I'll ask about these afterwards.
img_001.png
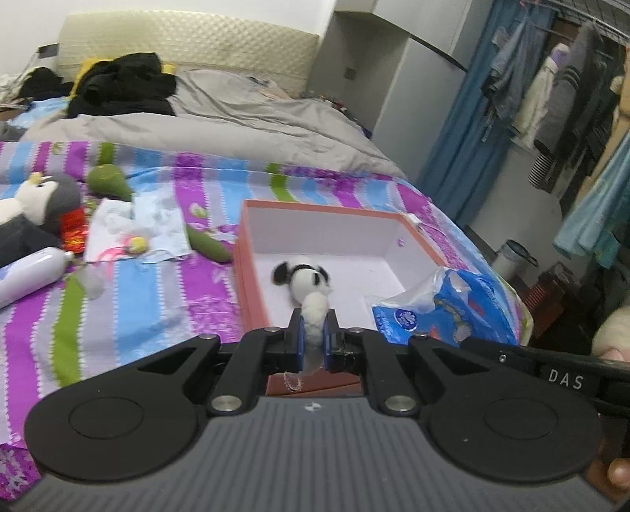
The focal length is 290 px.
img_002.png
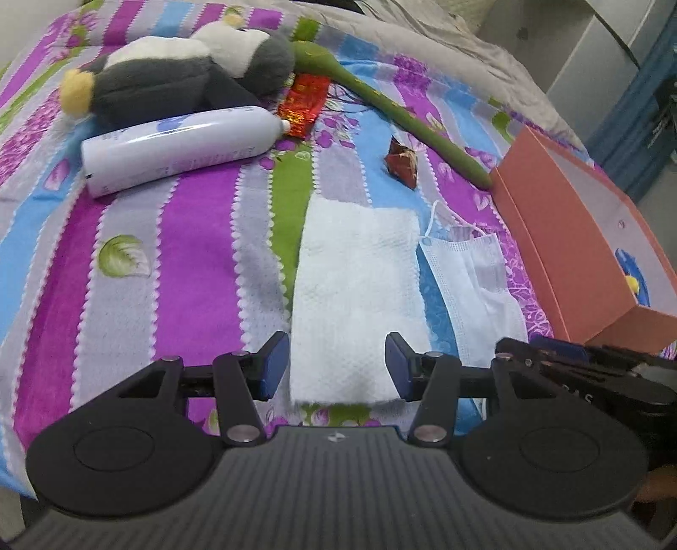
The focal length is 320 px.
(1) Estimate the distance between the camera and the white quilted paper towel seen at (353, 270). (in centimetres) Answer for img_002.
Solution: 26.2 cm.
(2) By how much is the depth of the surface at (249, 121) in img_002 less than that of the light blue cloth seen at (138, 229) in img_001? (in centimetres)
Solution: 17.7 cm.
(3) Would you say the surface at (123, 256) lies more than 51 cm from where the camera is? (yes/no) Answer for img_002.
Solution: No.
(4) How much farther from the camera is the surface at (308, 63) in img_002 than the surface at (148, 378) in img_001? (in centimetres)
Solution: 40.7 cm.
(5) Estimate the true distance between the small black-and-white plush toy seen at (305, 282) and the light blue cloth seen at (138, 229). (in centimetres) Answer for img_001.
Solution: 32.4 cm.
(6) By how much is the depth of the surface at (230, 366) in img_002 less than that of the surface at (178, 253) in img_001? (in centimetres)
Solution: 38.9 cm.
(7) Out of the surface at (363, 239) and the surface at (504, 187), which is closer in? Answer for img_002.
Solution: The surface at (363, 239).
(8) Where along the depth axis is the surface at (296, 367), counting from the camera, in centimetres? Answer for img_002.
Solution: 19.6 cm.
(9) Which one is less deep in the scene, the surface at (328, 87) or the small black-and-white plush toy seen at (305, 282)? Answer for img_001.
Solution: The small black-and-white plush toy seen at (305, 282).
